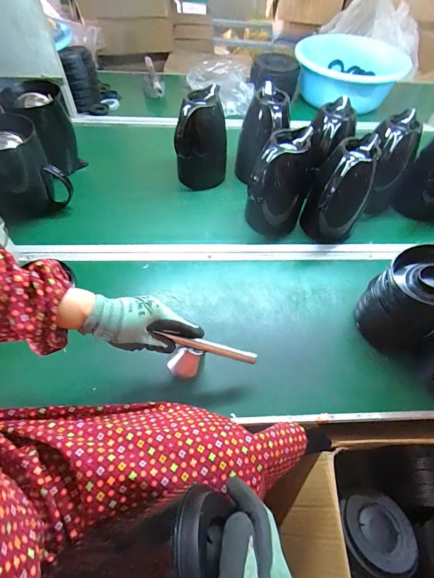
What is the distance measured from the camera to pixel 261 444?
1.267 ft

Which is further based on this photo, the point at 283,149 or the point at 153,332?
the point at 283,149

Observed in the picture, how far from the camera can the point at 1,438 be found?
345mm

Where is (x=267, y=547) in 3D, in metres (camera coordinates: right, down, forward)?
(0.039, 0.201, 0.237)

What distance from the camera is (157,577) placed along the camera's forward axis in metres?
0.246

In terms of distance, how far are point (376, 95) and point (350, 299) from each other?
32.03 inches

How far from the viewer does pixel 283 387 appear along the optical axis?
1.751ft

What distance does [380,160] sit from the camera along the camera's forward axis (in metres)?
0.645

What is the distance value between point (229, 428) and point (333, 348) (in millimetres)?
287

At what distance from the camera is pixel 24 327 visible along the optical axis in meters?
0.340

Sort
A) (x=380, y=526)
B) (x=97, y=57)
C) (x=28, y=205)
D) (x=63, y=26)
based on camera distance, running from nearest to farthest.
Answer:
(x=380, y=526) < (x=28, y=205) < (x=63, y=26) < (x=97, y=57)

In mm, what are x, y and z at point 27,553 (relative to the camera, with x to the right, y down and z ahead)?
(-148, 207, 239)

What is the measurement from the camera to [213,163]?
2.831 feet

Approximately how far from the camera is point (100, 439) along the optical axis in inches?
13.98

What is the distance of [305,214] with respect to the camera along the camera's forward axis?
29.15 inches

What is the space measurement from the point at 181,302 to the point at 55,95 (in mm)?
530

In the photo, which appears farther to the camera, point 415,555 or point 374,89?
point 374,89

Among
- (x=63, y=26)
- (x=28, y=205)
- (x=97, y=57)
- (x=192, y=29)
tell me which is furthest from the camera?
(x=192, y=29)

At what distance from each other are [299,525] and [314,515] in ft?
0.148

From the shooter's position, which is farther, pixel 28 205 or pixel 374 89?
pixel 374 89

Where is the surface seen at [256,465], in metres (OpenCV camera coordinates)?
(0.049, 0.215, 0.372)

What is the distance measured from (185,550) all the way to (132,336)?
0.235 metres

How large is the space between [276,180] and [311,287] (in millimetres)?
246
